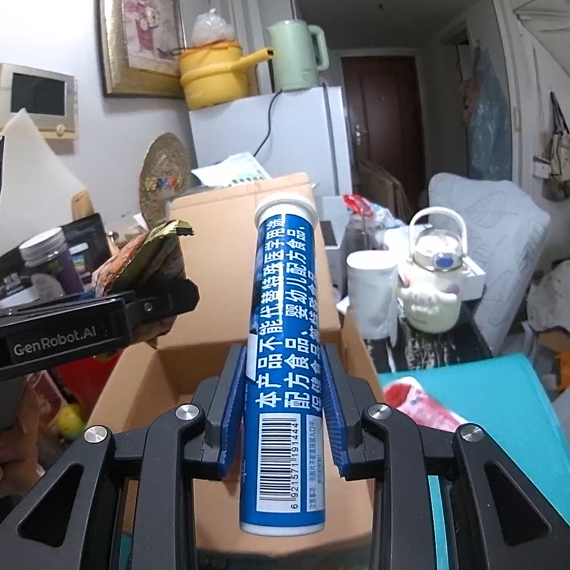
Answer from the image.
If the white cap at pixel (286,207) gets picked up only if it is not farther from the camera than the red packet at pixel (420,405), does the white cap at pixel (286,207) get picked up? Format: JSON
Answer:
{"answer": "yes"}
If the red packet at pixel (420,405) were moved halfway toward the white cap at pixel (286,207), would it then be left of the white cap at pixel (286,207) in the camera's view? Format: JSON
Answer:
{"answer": "no"}
In a horizontally flipped copy of this image, which side of the white cap at pixel (286,207) would the white kettle-shaped bottle at pixel (433,278) be on, left or right? Format: JSON
Answer:
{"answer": "left"}
After exchanging the positions of the white cap at pixel (286,207) and the white cup, would the camera see the white cup as the nearer of the two? Format: JSON
Answer:
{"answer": "yes"}
